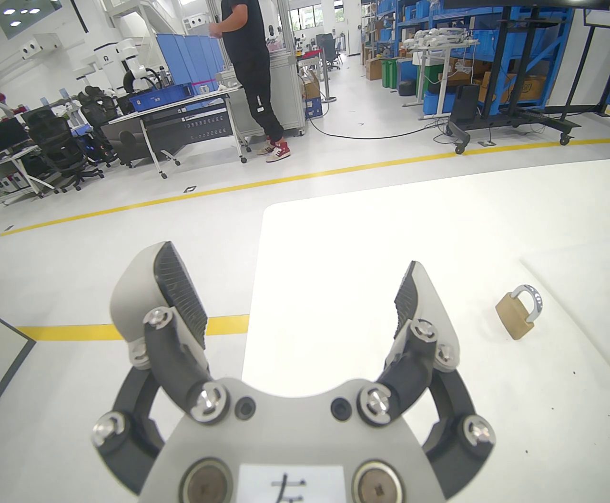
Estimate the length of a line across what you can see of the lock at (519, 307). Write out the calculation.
Physical span ≈ 4.3 cm
Edge pixels: (510, 292), (532, 328)
Apparent span = √((532 - 510)² + (328 - 292)²) = 42 px
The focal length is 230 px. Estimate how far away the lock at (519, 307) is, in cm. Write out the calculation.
Distance from the camera = focal length × physical span / apparent span = 230 × 4.3 / 42 = 23.5 cm
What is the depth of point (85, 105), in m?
2.693
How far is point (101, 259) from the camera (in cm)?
181.8
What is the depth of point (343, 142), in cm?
258.0
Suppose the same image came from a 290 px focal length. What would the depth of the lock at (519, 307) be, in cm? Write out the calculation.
Distance from the camera = focal length × physical span / apparent span = 290 × 4.3 / 42 = 29.7 cm
